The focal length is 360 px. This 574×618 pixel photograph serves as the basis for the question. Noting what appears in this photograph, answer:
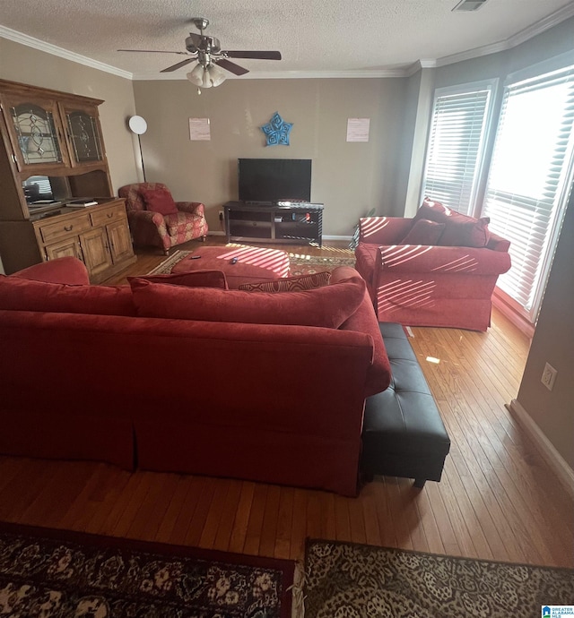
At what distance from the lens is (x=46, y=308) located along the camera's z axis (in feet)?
5.08

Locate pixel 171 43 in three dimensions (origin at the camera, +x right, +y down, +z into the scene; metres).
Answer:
(-1.20, -2.76, 3.75)

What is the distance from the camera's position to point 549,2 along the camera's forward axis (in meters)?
2.64

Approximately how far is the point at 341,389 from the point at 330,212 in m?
4.88

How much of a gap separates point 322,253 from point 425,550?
4255 mm

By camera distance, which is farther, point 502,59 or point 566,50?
point 502,59

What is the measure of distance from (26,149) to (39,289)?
8.19 ft

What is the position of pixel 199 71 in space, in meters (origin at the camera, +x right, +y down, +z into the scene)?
(-0.78, -2.13, 3.22)

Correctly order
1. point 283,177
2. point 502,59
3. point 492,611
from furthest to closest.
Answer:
1. point 283,177
2. point 502,59
3. point 492,611

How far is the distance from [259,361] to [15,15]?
371cm

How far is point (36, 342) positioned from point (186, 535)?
38.7 inches

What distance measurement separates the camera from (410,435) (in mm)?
1458

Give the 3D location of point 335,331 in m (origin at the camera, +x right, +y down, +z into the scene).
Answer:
(0.18, 0.09, 1.34)

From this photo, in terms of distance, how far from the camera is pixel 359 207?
576cm

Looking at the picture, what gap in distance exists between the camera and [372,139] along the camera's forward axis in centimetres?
536

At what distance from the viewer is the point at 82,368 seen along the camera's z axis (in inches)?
57.9

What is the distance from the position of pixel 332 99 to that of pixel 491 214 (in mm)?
2925

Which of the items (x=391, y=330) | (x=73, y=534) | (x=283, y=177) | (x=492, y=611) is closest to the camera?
(x=492, y=611)

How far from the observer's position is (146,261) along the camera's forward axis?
482 cm

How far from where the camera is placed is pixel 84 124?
4.03 m

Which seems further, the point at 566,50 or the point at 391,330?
the point at 566,50

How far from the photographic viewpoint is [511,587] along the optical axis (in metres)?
1.29

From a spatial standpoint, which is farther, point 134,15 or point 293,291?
point 134,15
